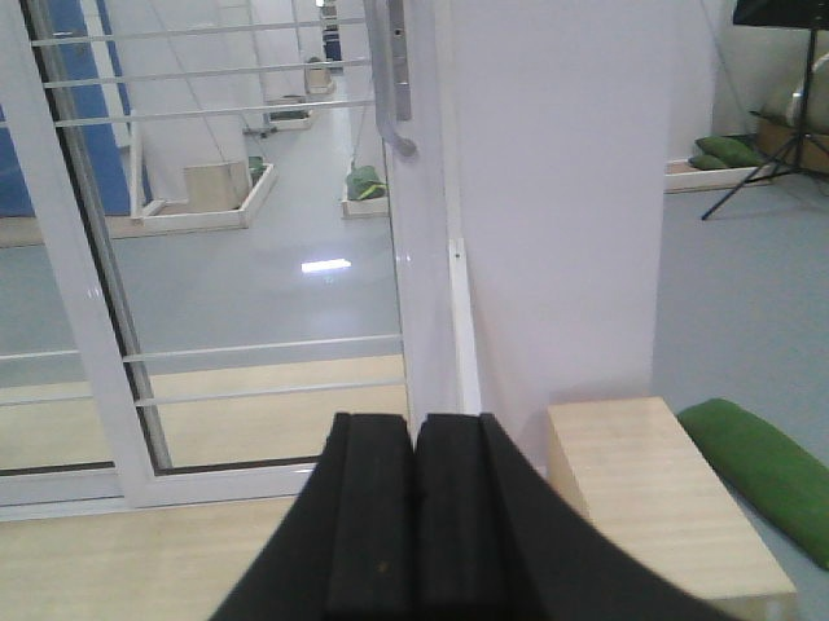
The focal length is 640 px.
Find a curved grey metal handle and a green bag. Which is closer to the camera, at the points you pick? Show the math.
Curved grey metal handle: at (381, 65), depth ≈ 108.9 cm
Green bag: at (364, 184), depth ≈ 122.3 cm
Compare the depths: 108.9 < 122.3
Closer: curved grey metal handle
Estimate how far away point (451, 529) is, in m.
0.088
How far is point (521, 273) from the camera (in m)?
1.268
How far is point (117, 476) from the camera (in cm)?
141.9
